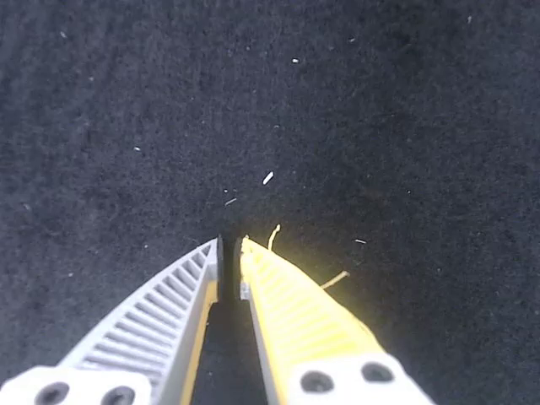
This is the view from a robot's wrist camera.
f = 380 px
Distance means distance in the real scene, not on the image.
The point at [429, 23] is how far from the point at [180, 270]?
Close to 0.125 meters.
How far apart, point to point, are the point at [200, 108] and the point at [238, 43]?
About 0.026 meters, straight-line.
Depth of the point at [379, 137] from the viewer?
Around 0.143 meters.
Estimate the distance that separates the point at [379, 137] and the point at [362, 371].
I'd say 0.092 meters.
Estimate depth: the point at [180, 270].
It's 0.109 meters away.
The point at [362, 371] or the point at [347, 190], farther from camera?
the point at [347, 190]
